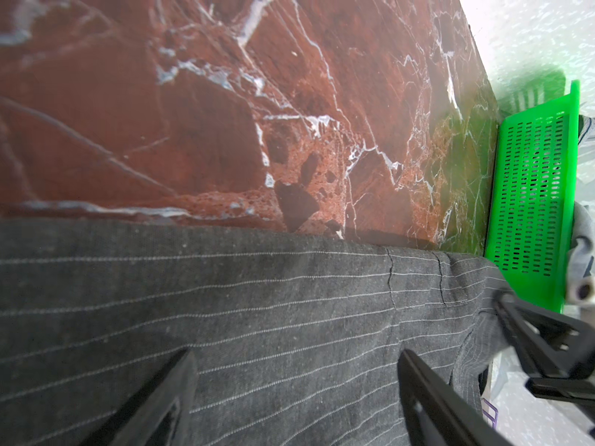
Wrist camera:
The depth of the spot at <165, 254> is 8.2 centimetres.
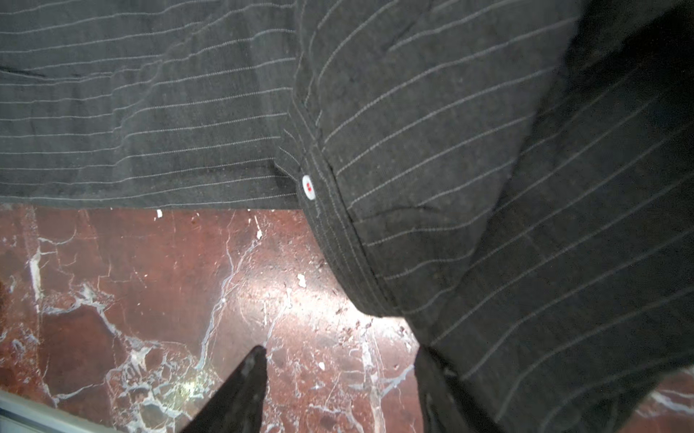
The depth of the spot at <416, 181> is 8.1 centimetres.
